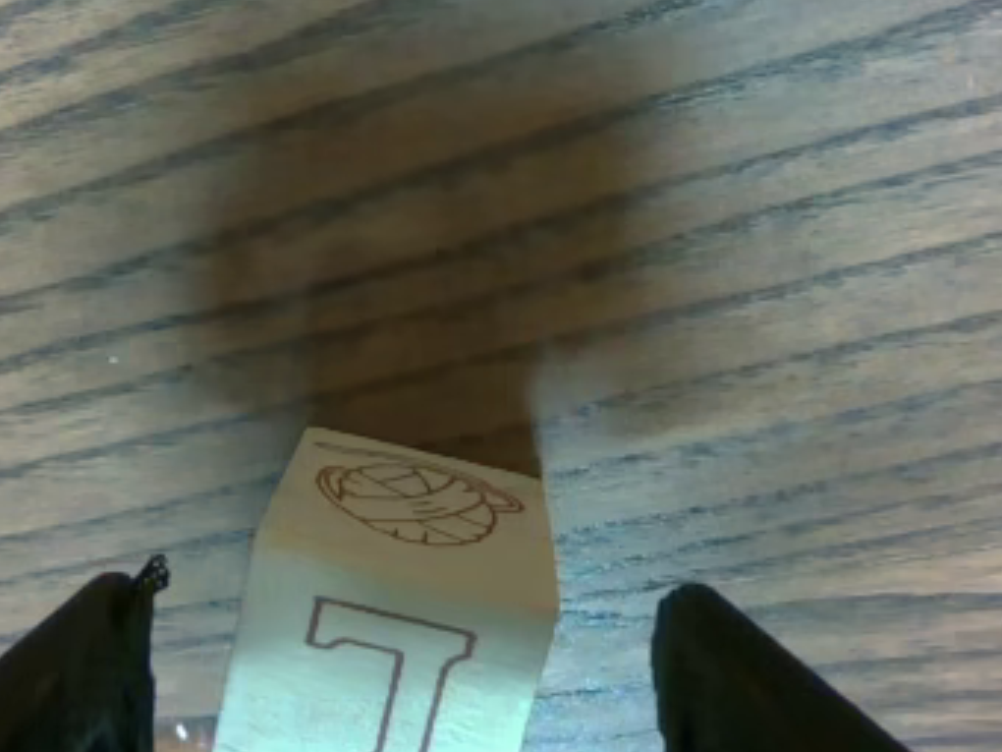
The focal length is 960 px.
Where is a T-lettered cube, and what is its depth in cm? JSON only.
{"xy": [399, 608], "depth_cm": 8.7}
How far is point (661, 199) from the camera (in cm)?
11.1
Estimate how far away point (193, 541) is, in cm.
12.5
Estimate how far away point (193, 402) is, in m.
0.120
